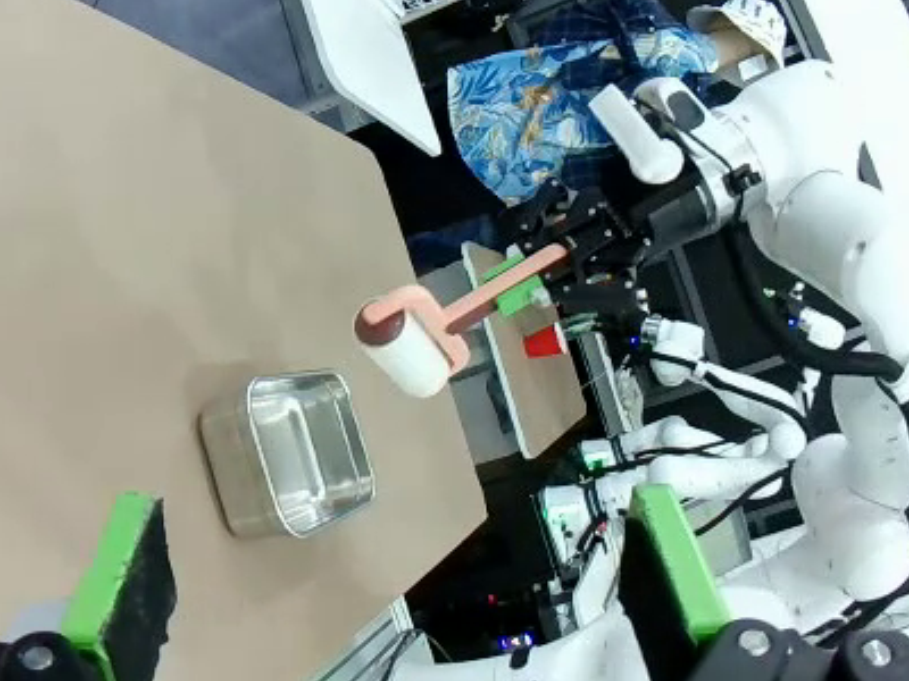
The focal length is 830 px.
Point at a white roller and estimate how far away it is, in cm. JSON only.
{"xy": [412, 359], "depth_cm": 61.7}
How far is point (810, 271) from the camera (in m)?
0.59
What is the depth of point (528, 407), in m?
2.18
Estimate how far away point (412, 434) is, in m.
1.01
